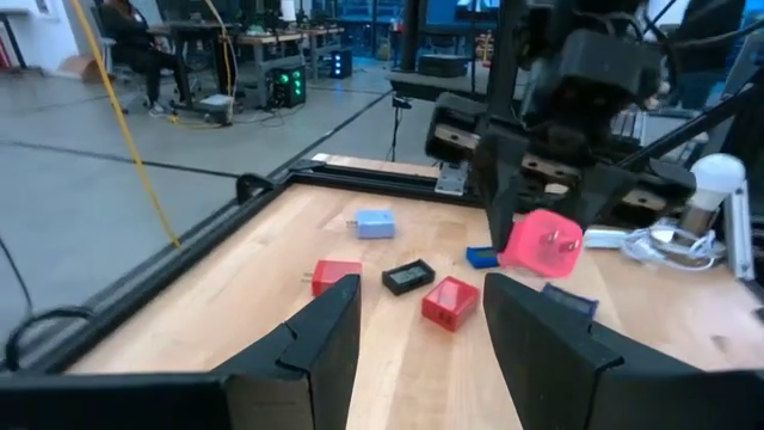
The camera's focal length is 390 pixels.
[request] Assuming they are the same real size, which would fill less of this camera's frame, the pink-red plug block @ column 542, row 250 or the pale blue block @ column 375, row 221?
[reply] the pale blue block
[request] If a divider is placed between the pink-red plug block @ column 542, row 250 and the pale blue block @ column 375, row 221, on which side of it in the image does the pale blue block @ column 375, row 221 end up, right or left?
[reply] left
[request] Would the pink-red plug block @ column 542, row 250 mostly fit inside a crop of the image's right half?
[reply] yes
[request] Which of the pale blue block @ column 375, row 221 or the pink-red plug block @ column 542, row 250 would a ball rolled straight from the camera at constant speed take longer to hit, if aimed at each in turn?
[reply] the pale blue block
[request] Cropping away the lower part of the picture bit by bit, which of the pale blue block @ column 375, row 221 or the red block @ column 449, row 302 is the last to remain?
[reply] the pale blue block
